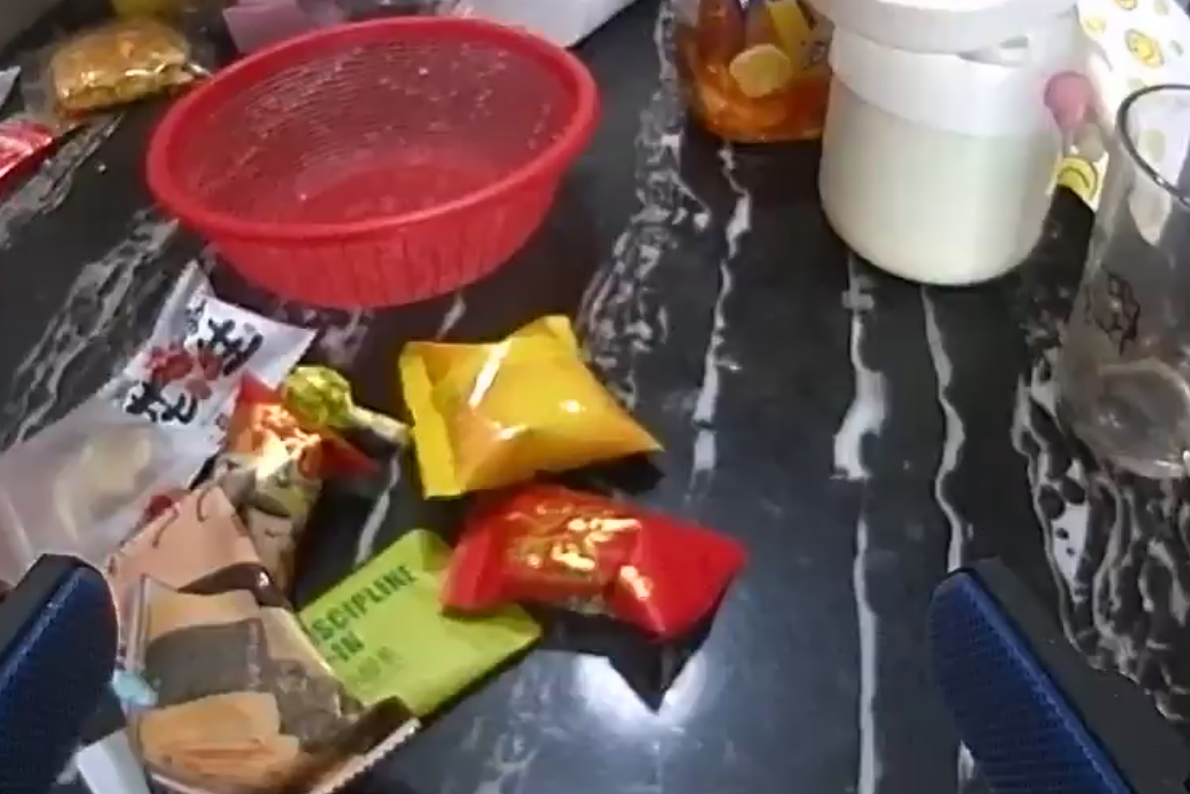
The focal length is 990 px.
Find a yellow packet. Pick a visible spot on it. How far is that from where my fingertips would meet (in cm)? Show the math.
Where the fingertips would meet: pixel (531, 548), depth ~ 12.9 cm
Yellow packet: pixel (512, 408), depth ~ 29.3 cm
Forward = object depth - fingertip depth = 29.3 - 12.9 = 16.4 cm
Right of the fingertips ~ -0.4 cm
Down from the fingertips ~ 0.3 cm
Total distance = sqrt(forward**2 + right**2 + down**2) = sqrt(16.4**2 + (-0.4)**2 + 0.3**2) = 16.4 cm
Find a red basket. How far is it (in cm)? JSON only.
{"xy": [369, 161], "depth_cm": 46.1}
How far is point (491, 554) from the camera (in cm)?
27.5
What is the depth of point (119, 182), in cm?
47.3
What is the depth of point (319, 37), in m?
0.45
